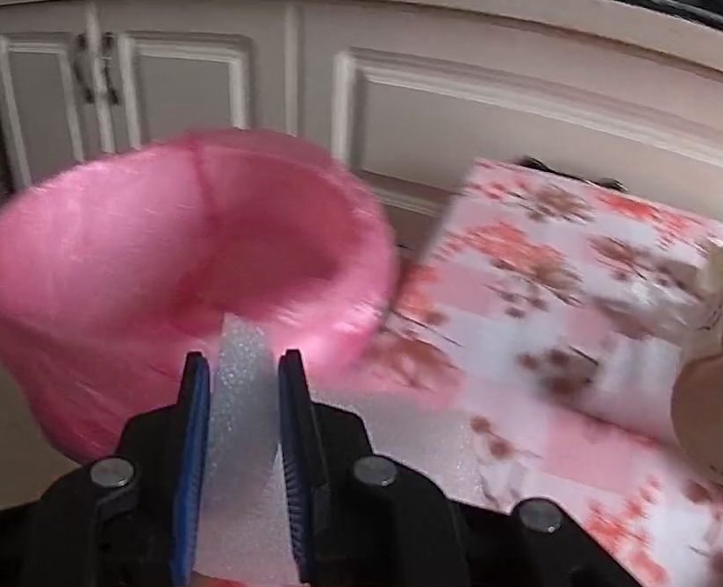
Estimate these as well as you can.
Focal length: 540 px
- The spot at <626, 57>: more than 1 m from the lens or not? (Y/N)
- N
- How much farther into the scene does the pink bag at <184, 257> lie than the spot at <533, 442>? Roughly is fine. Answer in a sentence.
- It's 0.14 m deeper.
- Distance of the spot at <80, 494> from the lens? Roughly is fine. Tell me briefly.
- Somewhere near 0.07 m.
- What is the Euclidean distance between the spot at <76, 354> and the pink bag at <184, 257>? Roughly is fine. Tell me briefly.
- Somewhere around 0.22 m.
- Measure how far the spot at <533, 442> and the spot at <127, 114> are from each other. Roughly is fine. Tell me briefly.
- approx 0.81 m
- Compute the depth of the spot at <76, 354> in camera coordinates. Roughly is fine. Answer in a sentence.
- That's 0.21 m.
